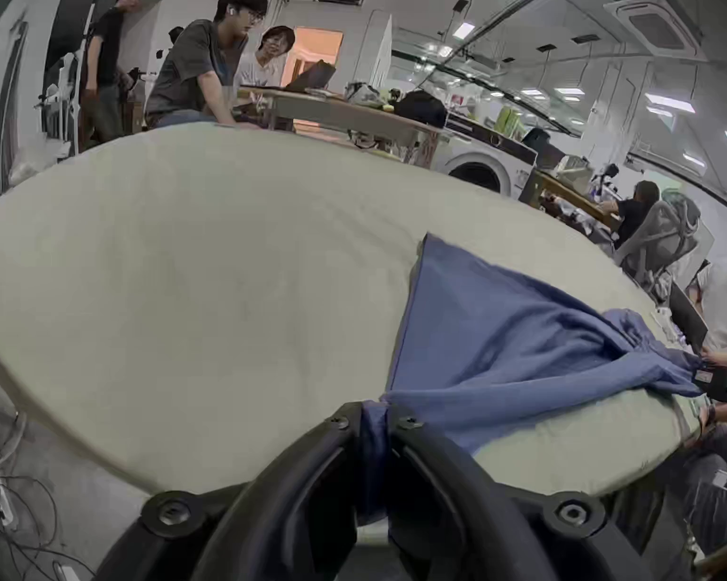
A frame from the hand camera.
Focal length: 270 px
Q1. Straight-line distance, the surface at (180, 255) to the surface at (211, 74)? Tell me briefly.
A1. Going straight from the surface at (180, 255) to the surface at (211, 74) covers 116.7 centimeters.

Q2. Is the surface at (272, 72) further away from the camera than the surface at (279, 299)? Answer yes or no.
A2. Yes.

Q3. What is the distance between the camera and the surface at (211, 74)? Tell me briefly.
A3. The camera is separated from the surface at (211, 74) by 79.0 centimeters.

Q4. Quick one: depth of the surface at (428, 118)? Tell me briefly.
A4. Relative to the camera, the surface at (428, 118) sits at a depth of 112.3 centimeters.

Q5. What's the z-distance of the surface at (520, 185) from the camera? Tell me briefly.
A5. Seen from the camera, the surface at (520, 185) lies at a depth of 132.0 centimeters.

Q6. Tell me whether the surface at (180, 255) is closer to the camera than the surface at (370, 51). Answer yes or no.
A6. Yes.

